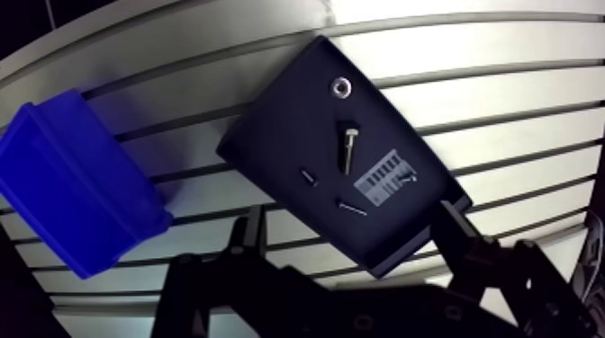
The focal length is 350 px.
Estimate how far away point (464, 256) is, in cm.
11.6
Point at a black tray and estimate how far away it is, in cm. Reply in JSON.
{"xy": [288, 117], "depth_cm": 28.9}
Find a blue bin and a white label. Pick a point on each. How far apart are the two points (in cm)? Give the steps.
Blue bin: at (73, 193), depth ≈ 32.4 cm
White label: at (385, 186), depth ≈ 31.4 cm
Offset across the image ≈ 32.6 cm
Depth offset = 32.4 − 31.4 = 1.0 cm
Distance = √(offset across the image² + depth offset²) = √(32.6² + 1.0²) = 32.6 cm
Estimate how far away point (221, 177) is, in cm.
32.0
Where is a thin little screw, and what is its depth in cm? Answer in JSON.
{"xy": [350, 208], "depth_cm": 32.0}
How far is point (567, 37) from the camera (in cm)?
24.5
